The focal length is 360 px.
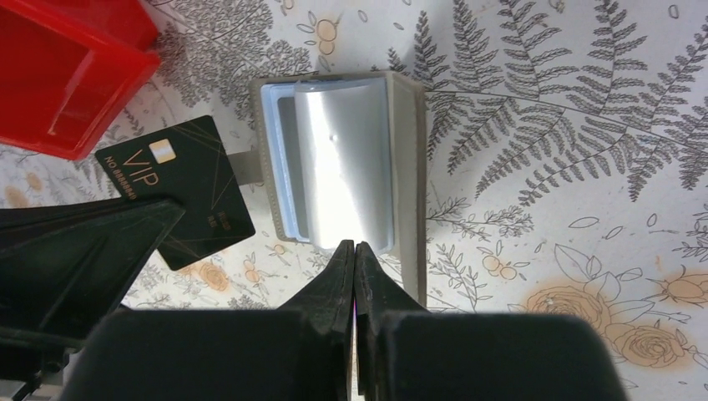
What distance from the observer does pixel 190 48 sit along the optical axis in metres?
0.21

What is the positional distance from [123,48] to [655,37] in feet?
0.78

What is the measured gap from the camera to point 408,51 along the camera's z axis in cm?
17.0

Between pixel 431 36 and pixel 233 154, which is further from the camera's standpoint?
pixel 233 154

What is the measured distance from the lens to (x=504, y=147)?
0.561ft

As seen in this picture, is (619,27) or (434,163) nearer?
(619,27)

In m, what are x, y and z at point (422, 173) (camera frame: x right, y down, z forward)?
(0.031, -0.015, 0.175)

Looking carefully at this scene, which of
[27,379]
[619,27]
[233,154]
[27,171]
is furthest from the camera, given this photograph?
[27,171]

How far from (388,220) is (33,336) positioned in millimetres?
174

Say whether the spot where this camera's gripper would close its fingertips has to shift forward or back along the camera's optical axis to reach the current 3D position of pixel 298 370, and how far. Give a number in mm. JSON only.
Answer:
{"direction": "back", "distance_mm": 115}

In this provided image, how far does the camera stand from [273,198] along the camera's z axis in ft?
0.76

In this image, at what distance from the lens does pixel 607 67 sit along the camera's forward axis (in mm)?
144

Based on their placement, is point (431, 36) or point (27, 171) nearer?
point (431, 36)

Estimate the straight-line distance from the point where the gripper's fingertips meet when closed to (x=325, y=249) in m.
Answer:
0.06

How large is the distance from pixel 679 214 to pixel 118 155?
251 mm

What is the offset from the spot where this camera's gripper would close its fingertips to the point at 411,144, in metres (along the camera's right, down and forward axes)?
(0.026, -0.047, 0.021)

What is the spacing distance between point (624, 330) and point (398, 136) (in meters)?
0.15

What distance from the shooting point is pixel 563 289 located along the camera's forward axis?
0.619 ft

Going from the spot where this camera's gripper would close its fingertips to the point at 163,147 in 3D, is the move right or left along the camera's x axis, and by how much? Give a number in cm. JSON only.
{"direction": "left", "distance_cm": 9.3}

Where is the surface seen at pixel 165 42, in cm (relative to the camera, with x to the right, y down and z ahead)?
(-11.8, -10.0, 22.0)

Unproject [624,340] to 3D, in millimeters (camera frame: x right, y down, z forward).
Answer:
(140, 71, 187)

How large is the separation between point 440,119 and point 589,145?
0.07 m

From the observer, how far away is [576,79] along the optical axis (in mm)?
149

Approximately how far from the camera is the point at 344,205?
19.2cm

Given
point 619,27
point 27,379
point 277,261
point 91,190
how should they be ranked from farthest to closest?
1. point 91,190
2. point 277,261
3. point 27,379
4. point 619,27

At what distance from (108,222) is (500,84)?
19.3cm

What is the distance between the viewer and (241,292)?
29.2 centimetres
